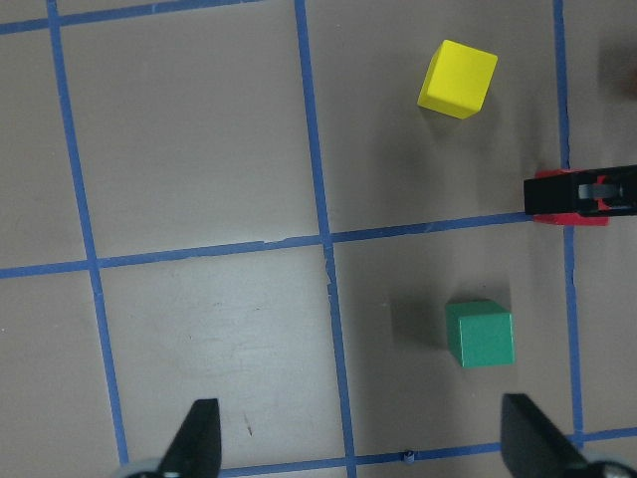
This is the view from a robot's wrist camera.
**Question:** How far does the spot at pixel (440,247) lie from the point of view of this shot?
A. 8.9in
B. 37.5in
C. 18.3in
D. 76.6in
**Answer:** C

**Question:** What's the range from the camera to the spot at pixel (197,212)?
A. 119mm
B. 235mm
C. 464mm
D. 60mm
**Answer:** C

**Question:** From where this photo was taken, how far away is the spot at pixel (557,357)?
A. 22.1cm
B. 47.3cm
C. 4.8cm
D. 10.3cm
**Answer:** B

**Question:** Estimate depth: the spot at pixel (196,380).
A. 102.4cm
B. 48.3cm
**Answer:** B

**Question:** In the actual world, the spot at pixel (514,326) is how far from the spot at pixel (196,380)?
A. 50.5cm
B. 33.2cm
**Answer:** B

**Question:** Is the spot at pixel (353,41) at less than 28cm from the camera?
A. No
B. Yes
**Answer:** A

